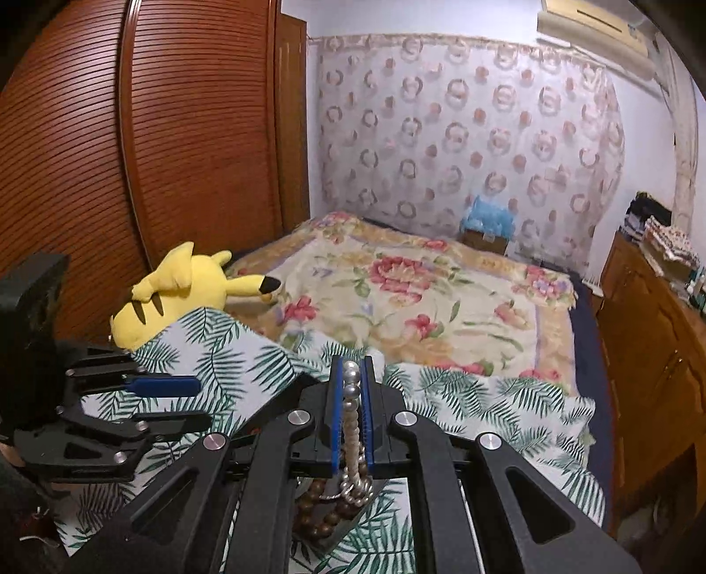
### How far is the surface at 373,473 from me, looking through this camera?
Looks like 2.7 in.

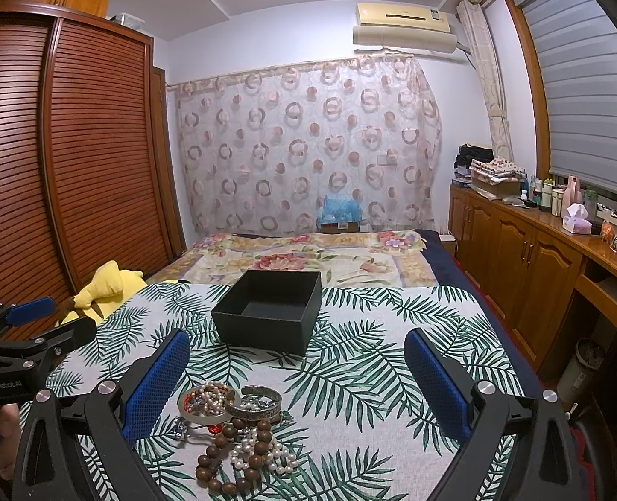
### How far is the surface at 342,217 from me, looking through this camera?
Looks like 84.6 in.

